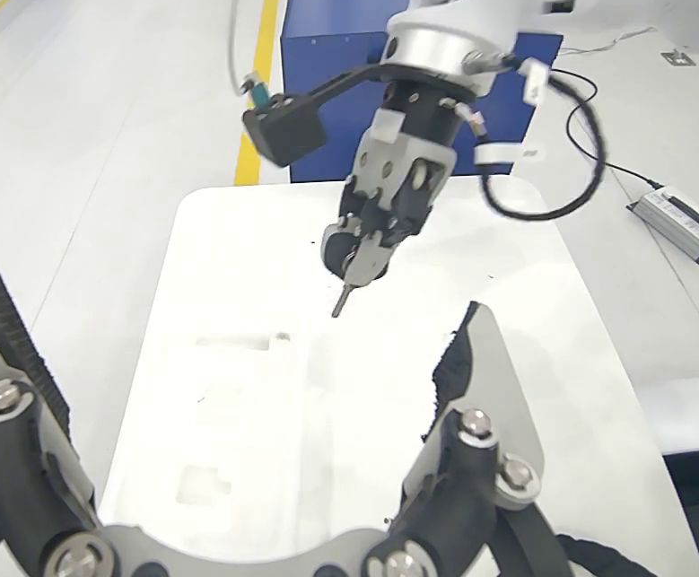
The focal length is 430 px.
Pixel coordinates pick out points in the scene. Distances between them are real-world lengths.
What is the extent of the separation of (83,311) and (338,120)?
103.6cm

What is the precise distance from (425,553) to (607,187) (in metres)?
1.909

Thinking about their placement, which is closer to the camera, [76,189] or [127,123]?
[76,189]

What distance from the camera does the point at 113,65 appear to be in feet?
7.300

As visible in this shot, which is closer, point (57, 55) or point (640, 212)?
point (640, 212)

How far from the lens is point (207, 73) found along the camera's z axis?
2.152m

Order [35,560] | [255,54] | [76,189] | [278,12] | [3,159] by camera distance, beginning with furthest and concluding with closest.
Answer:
1. [278,12]
2. [255,54]
3. [3,159]
4. [76,189]
5. [35,560]

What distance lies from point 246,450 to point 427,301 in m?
0.314

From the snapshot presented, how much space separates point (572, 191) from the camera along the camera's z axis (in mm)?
1699

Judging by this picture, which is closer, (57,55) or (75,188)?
(75,188)

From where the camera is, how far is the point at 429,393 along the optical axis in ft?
1.768

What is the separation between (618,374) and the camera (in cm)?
56.9

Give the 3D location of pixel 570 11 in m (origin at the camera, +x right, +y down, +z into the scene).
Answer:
(0.135, -0.170, 0.288)

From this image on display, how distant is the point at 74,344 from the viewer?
3.848ft

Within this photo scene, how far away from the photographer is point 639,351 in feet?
4.303

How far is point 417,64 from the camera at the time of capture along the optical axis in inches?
10.98

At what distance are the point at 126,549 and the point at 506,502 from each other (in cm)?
6.7

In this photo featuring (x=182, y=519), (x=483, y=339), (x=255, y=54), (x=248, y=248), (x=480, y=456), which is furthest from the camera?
(x=255, y=54)

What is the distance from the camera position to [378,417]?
515 millimetres

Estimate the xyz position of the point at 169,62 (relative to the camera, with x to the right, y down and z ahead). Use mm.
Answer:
(-994, -1289, 2240)

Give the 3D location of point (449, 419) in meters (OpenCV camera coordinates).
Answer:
(0.020, 0.026, 0.093)

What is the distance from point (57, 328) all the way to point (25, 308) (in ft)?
0.562

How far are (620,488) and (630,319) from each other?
1.022 meters
